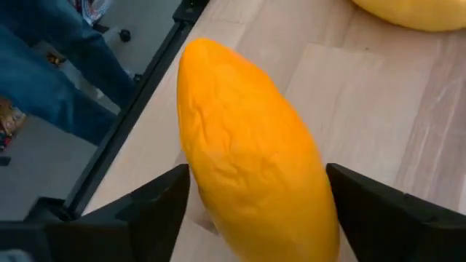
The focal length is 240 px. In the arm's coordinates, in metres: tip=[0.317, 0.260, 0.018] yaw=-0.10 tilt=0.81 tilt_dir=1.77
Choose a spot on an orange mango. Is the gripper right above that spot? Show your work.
Orange mango: at (250, 157)
Spot straight below the gripper: (256, 172)
Gap right in the picture ~ 0.005 m (measured in the arm's xy plane; from this camera angle, the point appears left of the landing spot)
Gap up in the picture ~ -0.003 m
Picture right, in the arm's axes = (cos(yaw), sin(yaw)) = (cos(-0.10), sin(-0.10)) = (0.995, -0.100)
Picture up, in the arm's axes = (-sin(yaw), cos(yaw)) = (0.100, 0.995)
Move = gap right * picture right + gap up * picture up = 0.005 * (0.995, -0.100) + (-0.003) * (0.100, 0.995) = (0.005, -0.003) m
Target = tip + move = (0.317, 0.260) + (0.005, -0.003) = (0.322, 0.257) m
Length of the move = sqrt(0.005**2 + (-0.003)**2) = 0.006 m
Lined up (within 0.02 m)? 0.006 < 0.02, so yes
